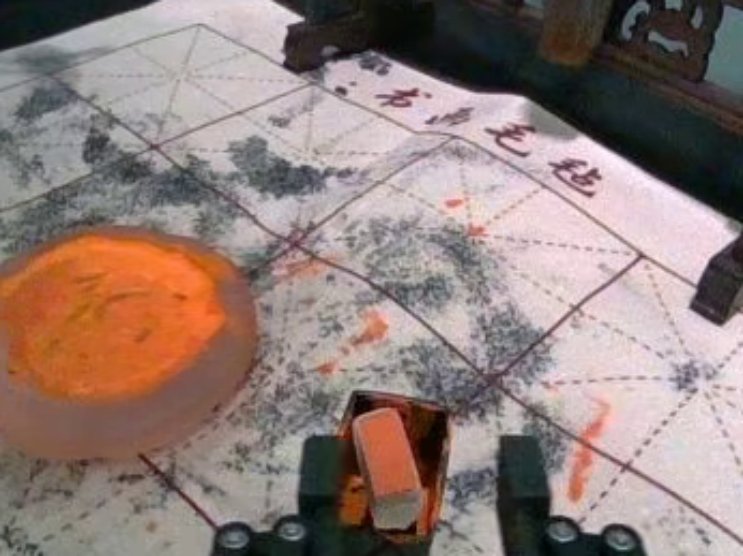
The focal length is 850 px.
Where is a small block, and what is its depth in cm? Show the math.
Pixel: (389, 469)
Opposite edges: (373, 410), (404, 528)
Apparent span = sqrt((404 - 373)^2 + (528 - 410)^2) = 122 px
Physical span ≈ 2.7 cm
Distance = focal length * physical span / apparent span = 850 * 2.7 / 122 = 18.8 cm
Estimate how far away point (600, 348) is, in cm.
29.2
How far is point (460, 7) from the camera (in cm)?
52.1
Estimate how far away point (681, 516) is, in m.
0.239
